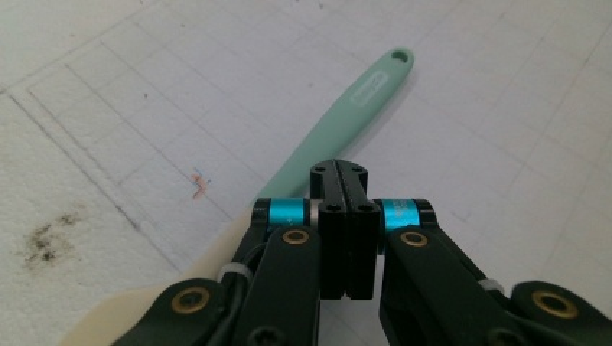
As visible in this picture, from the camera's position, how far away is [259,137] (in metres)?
0.136

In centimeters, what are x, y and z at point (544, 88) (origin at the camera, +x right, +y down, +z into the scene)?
(11.9, -4.2, 15.5)

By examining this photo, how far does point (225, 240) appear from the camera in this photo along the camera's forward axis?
0.102 metres

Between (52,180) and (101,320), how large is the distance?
2.70 inches

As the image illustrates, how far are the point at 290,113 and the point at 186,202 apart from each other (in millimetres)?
59

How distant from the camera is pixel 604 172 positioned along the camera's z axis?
135 mm

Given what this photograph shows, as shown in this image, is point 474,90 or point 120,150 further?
point 474,90

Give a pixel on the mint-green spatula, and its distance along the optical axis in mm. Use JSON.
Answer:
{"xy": [339, 123], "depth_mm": 132}

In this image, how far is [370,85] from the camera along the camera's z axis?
142mm

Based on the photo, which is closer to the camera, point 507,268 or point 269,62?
point 507,268

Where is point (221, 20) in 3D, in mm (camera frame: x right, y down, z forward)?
(-45, -82, 167)

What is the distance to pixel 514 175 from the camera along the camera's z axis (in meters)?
0.133

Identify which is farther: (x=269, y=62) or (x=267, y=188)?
(x=269, y=62)

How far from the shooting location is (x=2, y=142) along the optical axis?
13.0 cm

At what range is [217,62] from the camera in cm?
15.4

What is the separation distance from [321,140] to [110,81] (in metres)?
0.107

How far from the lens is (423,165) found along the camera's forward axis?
5.23 inches

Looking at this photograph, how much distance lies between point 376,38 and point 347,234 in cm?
12.6
